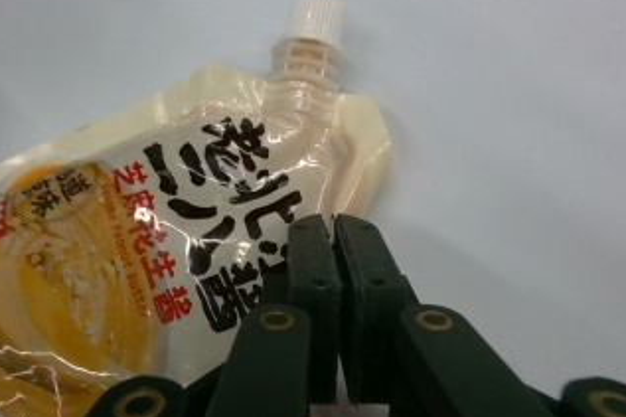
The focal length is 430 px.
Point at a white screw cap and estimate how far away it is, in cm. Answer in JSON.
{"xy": [316, 10], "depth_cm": 11.3}
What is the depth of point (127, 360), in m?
0.100
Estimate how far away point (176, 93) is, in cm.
13.2
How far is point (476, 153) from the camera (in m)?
0.124
